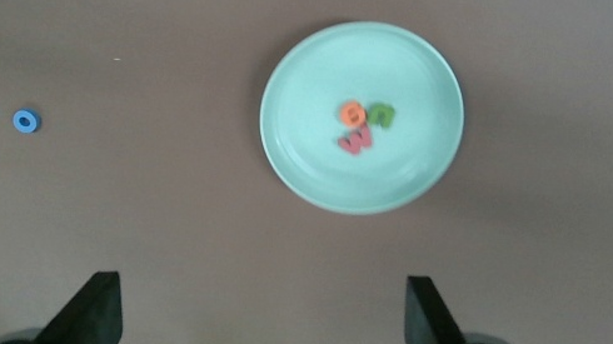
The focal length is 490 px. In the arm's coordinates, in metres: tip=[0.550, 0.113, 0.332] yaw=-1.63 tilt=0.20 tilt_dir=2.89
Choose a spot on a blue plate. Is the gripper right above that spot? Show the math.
Blue plate: pixel (367, 63)
Where the gripper would land: (296, 69)
Offset right in the image ≈ 0.069 m
Offset up in the image ≈ 0.004 m
Image right, in the arm's axes = (cos(yaw), sin(yaw)) = (cos(-1.63), sin(-1.63)) = (-0.059, -0.998)
Image up, in the arm's axes = (-sin(yaw), cos(yaw)) = (0.998, -0.059)
Move = offset right · image right + offset up · image up = 0.069 · (-0.059, -0.998) + 0.004 · (0.998, -0.059) = (0.000, -0.069) m
Target = tip + move = (0.550, 0.113) + (0.000, -0.069) = (0.550, 0.044) m
Length of the move = √(0.000² + (-0.069)²) = 0.069 m
Lined up (within 0.02 m)? 0.069 ≥ 0.02, so no
